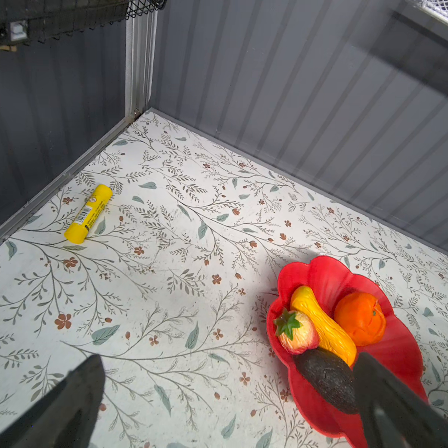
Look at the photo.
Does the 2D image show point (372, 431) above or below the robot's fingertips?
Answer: below
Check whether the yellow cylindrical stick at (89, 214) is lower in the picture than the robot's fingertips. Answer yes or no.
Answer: no
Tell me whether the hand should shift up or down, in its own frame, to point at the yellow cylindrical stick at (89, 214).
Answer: down
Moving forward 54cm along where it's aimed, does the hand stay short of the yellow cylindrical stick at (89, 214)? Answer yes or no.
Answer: no
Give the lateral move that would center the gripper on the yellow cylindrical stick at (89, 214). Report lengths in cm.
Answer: 20.0 left
